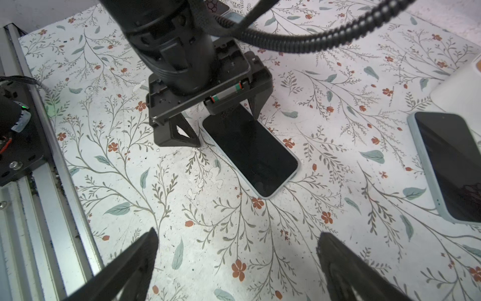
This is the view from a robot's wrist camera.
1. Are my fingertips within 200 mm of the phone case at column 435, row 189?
no
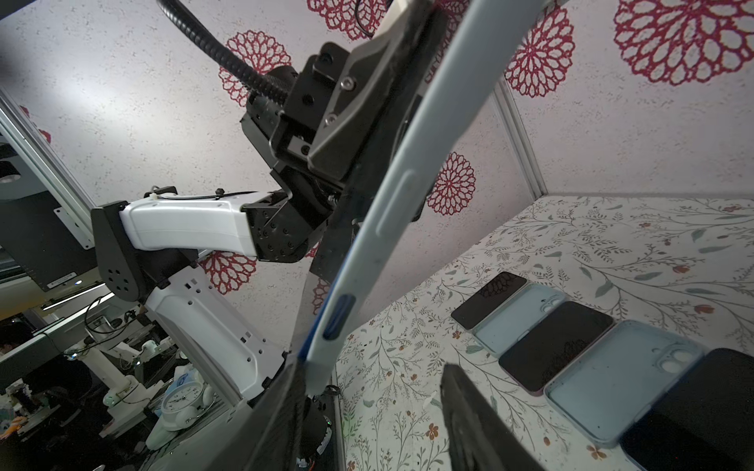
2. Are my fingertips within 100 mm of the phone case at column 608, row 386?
no
